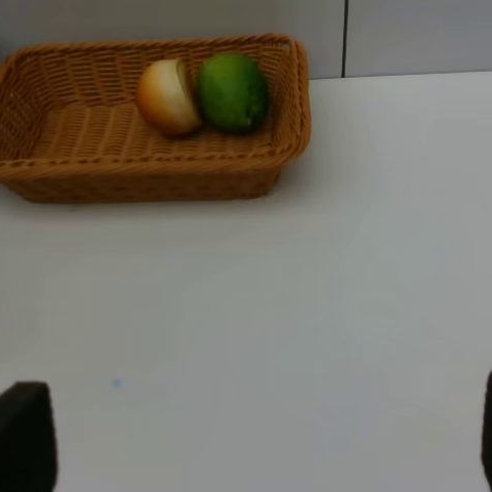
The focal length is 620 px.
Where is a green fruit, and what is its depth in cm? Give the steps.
Location: (233, 87)
Edge pixels: (233, 53), (233, 132)
Size in pixels = 132 - 53 = 79 px
Actual size ≈ 6.8 cm
Depth = focal length · actual size / size in pixels = 620 · 6.8 / 79 = 53.4 cm
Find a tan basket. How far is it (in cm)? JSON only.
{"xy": [57, 132], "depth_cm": 58.2}
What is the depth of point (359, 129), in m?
0.567
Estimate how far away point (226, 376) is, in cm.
39.8
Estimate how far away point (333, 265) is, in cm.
45.6
